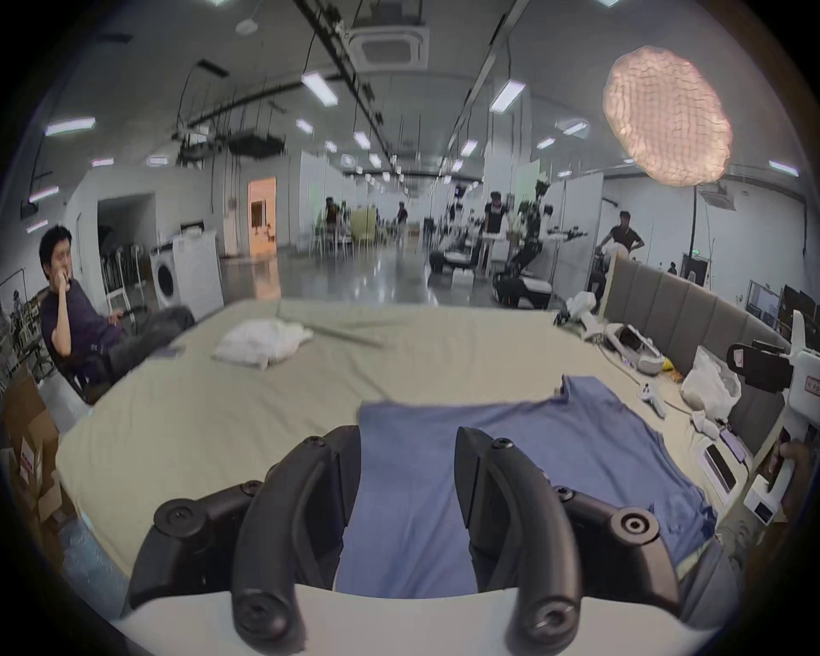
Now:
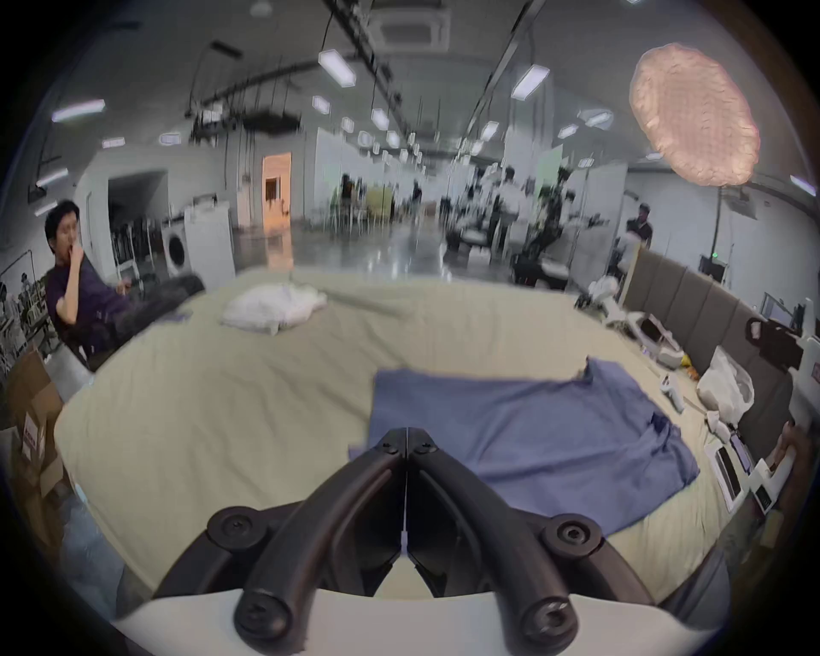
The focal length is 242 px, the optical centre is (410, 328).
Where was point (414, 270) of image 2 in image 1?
[399, 294]
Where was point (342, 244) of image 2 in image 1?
[328, 269]
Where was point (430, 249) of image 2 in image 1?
[415, 271]
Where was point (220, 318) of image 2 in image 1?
[212, 353]
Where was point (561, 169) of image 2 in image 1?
[539, 183]
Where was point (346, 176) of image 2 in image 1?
[330, 199]
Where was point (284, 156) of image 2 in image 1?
[269, 180]
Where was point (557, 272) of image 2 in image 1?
[540, 287]
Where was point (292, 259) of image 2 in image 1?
[279, 288]
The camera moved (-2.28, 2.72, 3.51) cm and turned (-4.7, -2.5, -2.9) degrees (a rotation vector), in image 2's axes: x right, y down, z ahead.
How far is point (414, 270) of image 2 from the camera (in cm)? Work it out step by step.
Same point in image 1: (399, 294)
Lens distortion: small
Without the rotation = (399, 294) rotated by (4.7, 2.5, 2.9) degrees = (412, 273)
Parallax in y = 273 - 270 = 3 px, too small to triangulate
Depth ≈ 280.7 cm
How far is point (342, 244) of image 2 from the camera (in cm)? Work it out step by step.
Same point in image 1: (328, 269)
Lens distortion: small
Without the rotation = (328, 269) rotated by (4.7, 2.5, 2.9) degrees = (341, 245)
Parallax in x = 341 - 342 = -1 px, too small to triangulate
Depth ≈ 388.5 cm
